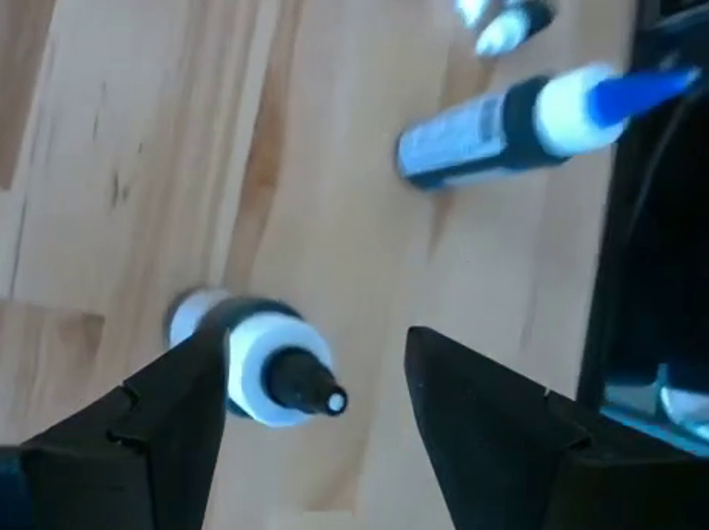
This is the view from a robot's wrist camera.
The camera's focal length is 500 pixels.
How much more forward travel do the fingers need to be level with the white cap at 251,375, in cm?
1.1 cm
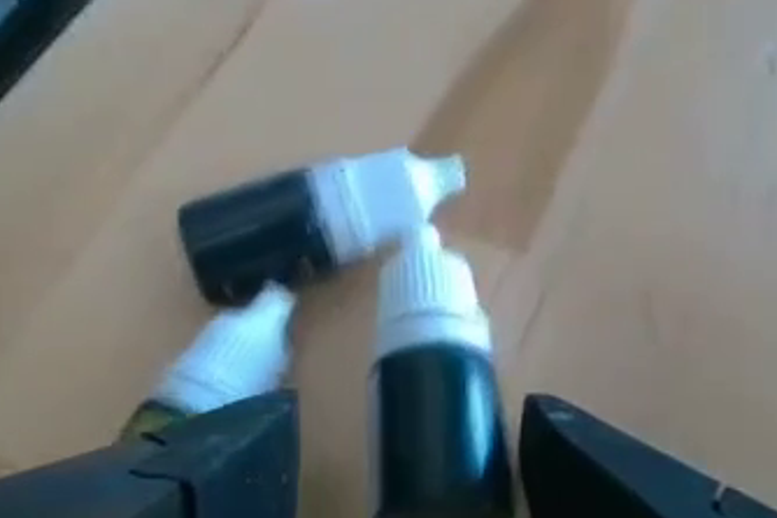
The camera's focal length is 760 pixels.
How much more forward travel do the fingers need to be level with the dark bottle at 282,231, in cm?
2.4 cm
